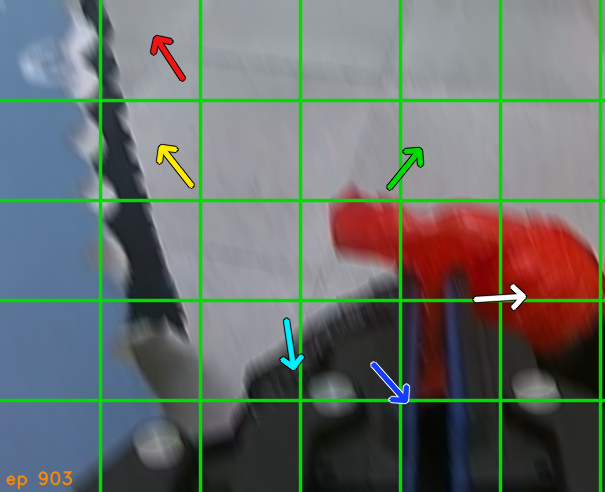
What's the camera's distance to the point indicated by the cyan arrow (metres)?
Looks like 0.373 m.
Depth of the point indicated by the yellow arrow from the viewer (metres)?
0.980 m.
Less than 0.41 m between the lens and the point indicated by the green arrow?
No
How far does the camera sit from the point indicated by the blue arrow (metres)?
It's about 0.083 m away.
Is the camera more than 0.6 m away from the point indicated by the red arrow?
Yes
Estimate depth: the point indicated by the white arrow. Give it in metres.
I'd estimate 0.129 m.
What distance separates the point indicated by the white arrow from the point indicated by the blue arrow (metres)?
Somewhere around 0.061 m.
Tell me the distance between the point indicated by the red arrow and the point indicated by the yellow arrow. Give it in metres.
Close to 0.394 m.
